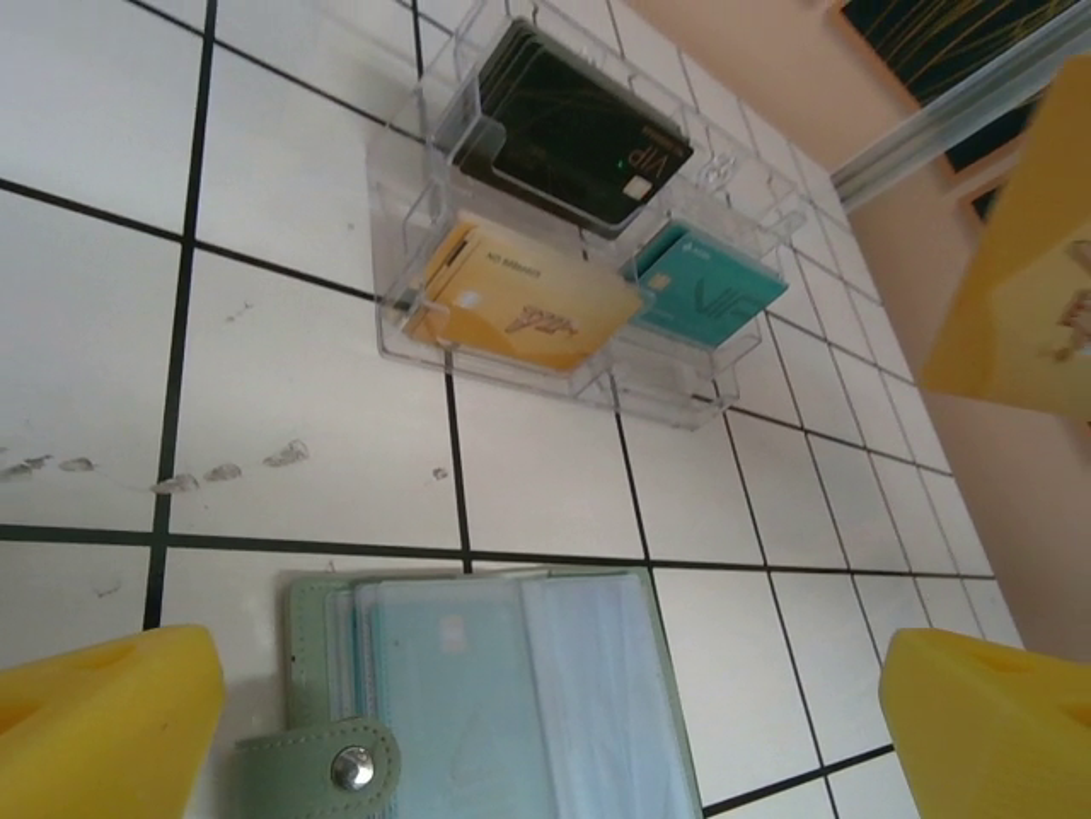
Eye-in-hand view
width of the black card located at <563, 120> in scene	2.1 inches.
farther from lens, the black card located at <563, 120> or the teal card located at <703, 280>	The teal card.
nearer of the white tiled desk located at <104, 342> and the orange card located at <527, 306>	The white tiled desk.
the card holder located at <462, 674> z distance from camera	8.3 inches.
